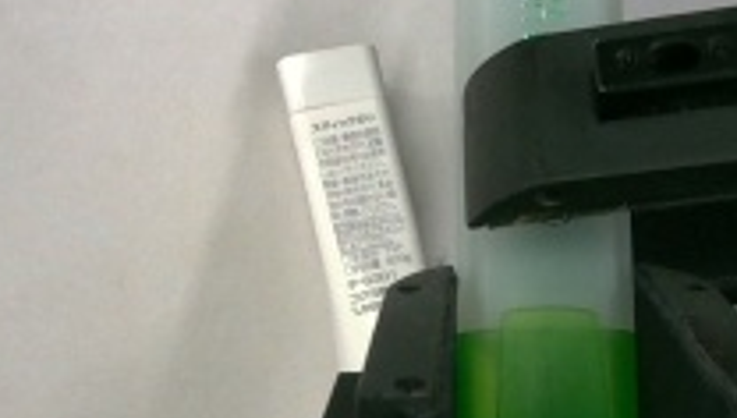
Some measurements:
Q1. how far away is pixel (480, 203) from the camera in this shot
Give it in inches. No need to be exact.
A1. 3

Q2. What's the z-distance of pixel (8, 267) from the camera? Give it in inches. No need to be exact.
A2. 6

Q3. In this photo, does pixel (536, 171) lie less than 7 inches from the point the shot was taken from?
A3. yep

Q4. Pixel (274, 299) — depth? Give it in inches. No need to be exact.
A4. 6

